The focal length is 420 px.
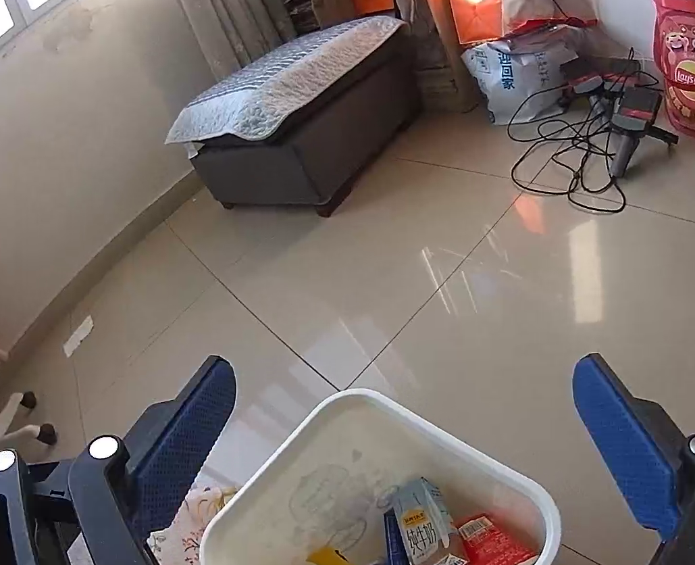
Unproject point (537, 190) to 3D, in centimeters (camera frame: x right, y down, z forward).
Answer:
(39.6, -19.1, 79.6)

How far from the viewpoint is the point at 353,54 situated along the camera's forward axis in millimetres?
969

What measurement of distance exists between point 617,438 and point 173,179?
1842 mm

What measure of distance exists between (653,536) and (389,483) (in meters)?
0.322

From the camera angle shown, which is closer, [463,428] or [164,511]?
[164,511]

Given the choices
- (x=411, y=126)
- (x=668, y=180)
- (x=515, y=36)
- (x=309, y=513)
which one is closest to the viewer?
(x=309, y=513)

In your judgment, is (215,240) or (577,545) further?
(215,240)

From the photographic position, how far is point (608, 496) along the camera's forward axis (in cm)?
37.9

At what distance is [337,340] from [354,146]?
22.15 inches

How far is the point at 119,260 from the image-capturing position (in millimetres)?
1595

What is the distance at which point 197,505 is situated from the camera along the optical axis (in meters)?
0.378

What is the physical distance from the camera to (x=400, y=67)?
3.744 ft

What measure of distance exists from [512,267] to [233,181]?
867 millimetres

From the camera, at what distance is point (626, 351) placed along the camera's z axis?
48.6 centimetres

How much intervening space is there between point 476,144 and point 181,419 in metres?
1.080

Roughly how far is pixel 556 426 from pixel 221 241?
1.075 m

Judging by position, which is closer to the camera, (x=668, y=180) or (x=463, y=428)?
(x=463, y=428)

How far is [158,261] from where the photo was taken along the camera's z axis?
138.4 centimetres

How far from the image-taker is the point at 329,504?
371 millimetres

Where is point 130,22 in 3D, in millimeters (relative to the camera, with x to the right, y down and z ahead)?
(-928, -999, 1273)

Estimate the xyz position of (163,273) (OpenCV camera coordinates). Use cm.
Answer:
(-61.8, -2.0, 130.3)

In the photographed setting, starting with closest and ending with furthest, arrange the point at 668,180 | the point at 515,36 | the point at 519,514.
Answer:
the point at 519,514, the point at 668,180, the point at 515,36

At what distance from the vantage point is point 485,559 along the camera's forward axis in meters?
0.331
